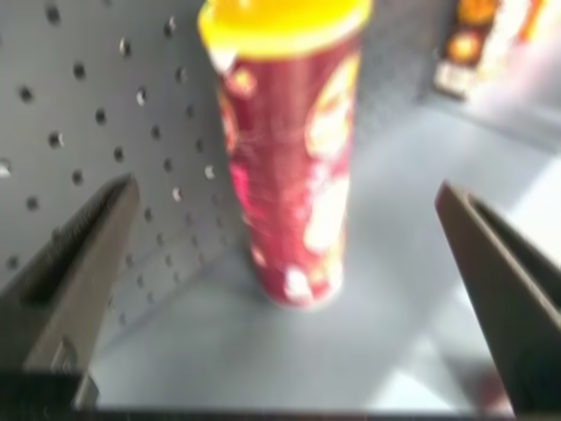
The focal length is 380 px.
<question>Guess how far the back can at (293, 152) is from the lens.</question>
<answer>The back can at (293, 152) sits 19.5cm from the camera.</answer>
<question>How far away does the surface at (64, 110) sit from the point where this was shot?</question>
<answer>The distance between the camera and the surface at (64, 110) comes out to 18.0cm.</answer>
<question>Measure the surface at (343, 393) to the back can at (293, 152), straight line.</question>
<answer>The real-world distance between the surface at (343, 393) and the back can at (293, 152) is approximately 16.2cm.</answer>
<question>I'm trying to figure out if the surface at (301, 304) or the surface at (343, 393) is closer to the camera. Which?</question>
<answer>Of the surface at (301, 304) and the surface at (343, 393), nearest the camera position is the surface at (343, 393).</answer>
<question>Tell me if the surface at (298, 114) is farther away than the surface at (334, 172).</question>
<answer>no</answer>
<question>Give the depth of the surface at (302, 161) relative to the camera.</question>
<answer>In this image, the depth of the surface at (302, 161) is roughly 20.1cm.</answer>
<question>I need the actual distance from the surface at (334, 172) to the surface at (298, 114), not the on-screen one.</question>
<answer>The distance from the surface at (334, 172) to the surface at (298, 114) is 5.0cm.</answer>
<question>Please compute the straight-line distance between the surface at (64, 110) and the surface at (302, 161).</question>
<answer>The surface at (302, 161) lies at a distance from the surface at (64, 110) of about 12.0cm.</answer>
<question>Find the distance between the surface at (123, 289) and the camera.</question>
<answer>The surface at (123, 289) is at a depth of 26.3cm.</answer>
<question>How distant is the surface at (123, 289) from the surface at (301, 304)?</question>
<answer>The real-world distance between the surface at (301, 304) and the surface at (123, 289) is approximately 13.1cm.</answer>
